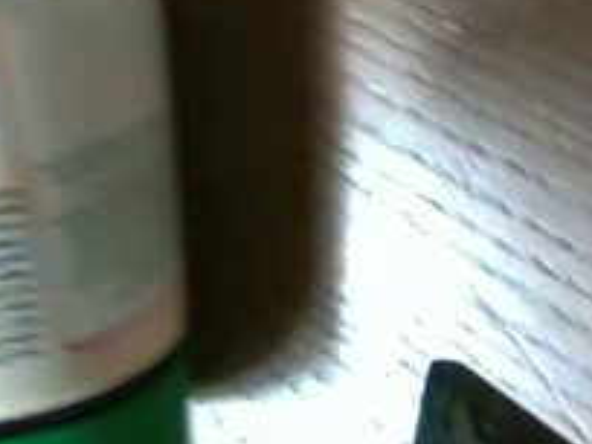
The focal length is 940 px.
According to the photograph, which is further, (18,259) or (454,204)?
(454,204)

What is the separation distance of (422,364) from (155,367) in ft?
0.145

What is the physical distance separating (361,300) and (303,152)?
0.084ft

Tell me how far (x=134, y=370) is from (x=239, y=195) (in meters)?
0.041

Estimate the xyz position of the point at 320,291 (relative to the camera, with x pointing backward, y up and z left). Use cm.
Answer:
(-16.4, -1.1, -0.3)

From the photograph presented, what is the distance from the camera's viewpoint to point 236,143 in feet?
0.535

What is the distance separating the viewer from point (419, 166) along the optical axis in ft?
0.496

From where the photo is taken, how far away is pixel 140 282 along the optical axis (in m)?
0.135

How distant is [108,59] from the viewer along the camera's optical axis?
0.409 ft

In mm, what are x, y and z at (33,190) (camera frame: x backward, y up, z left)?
(-118, 4, 34)

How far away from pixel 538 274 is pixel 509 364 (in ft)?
0.049

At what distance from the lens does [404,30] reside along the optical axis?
0.479ft

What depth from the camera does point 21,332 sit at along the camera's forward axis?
122 mm

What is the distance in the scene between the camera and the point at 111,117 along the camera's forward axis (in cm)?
12.6

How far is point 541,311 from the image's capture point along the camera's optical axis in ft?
0.490

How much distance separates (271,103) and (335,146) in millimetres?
13

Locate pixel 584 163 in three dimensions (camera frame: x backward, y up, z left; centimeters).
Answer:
(-14.1, 0.9, -3.9)

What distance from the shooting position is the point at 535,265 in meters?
0.148

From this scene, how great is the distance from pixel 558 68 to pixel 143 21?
5.8 cm

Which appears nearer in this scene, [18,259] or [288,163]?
[18,259]
